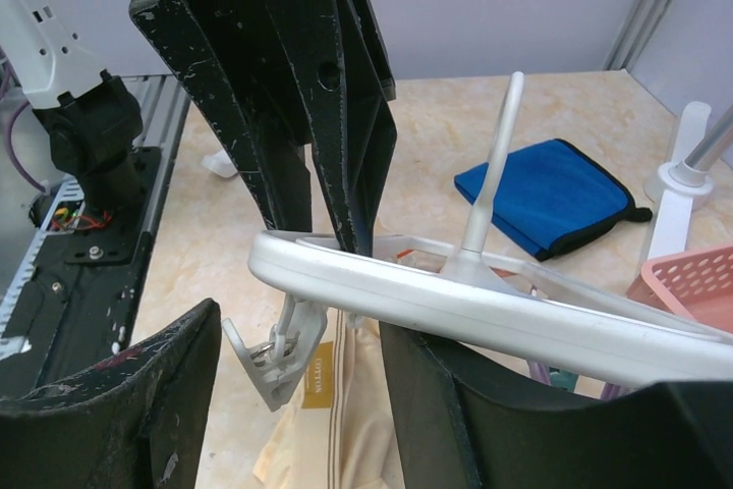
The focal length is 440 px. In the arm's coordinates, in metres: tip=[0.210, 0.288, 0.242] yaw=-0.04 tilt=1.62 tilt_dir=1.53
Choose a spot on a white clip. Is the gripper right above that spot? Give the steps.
White clip: pixel (274, 361)
Where the gripper would land: below the image
Offset right in the image: about -0.008 m
Offset up in the image: about -0.016 m (measured parallel to the ground, though from here the point appears above the landing spot)
Image right, in the arm's axes = (cos(yaw), sin(yaw)) = (cos(-0.04), sin(-0.04)) = (0.999, -0.040)
Image up, in the arm's axes = (-sin(yaw), cos(yaw)) = (0.040, 0.999)
Move = offset right * image right + offset up * image up = -0.008 * (0.999, -0.040) + (-0.016) * (0.040, 0.999) = (-0.009, -0.016) m
Goal = tip + move = (0.210, 0.288) + (-0.009, -0.016) = (0.201, 0.272) m
Length of the move = sqrt((-0.009)^2 + (-0.016)^2) = 0.018 m
Lined up (within 0.02 m)? 0.018 < 0.02, so yes
